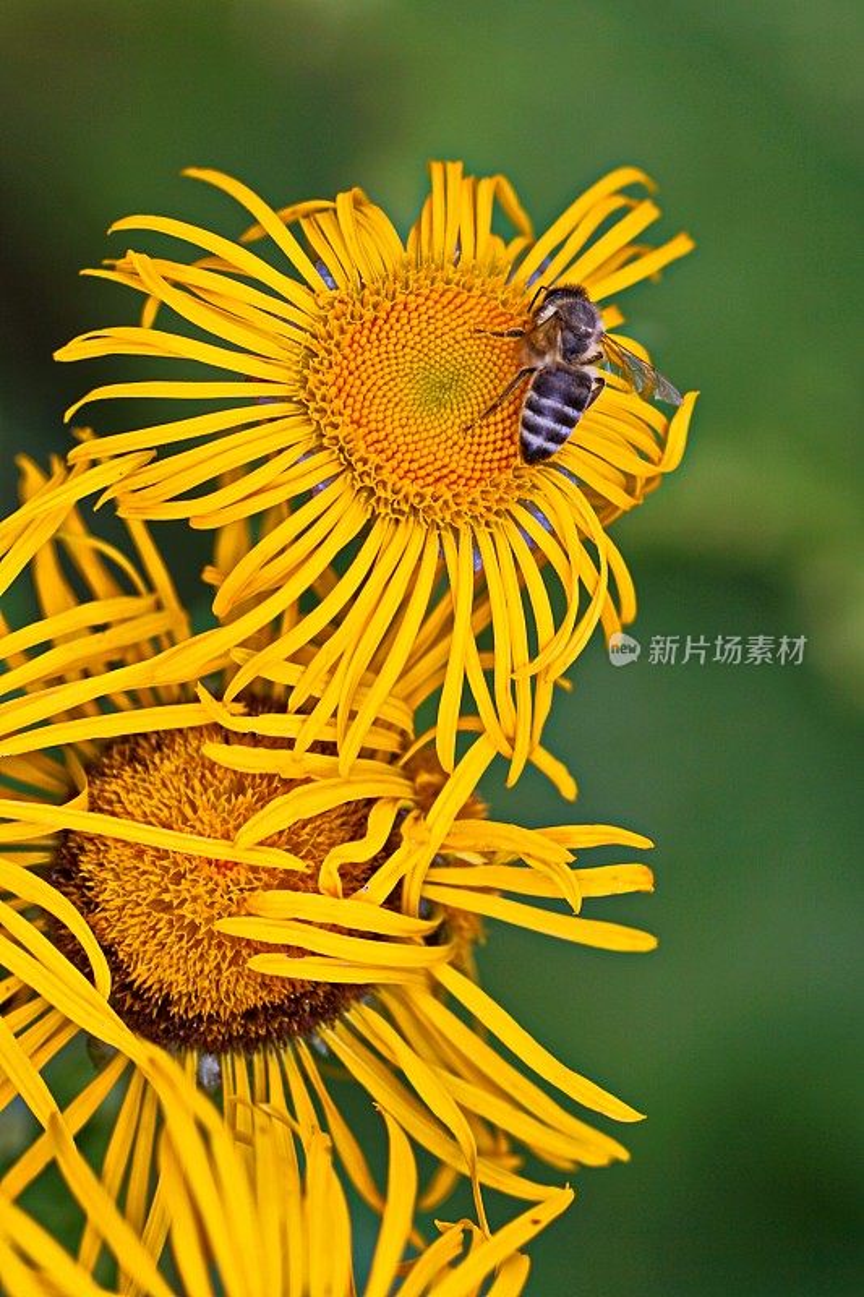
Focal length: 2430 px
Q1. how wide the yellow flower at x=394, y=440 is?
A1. 4.7 cm

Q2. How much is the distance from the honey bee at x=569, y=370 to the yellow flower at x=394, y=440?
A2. 1.4 cm

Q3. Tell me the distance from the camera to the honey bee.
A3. 17.9 cm

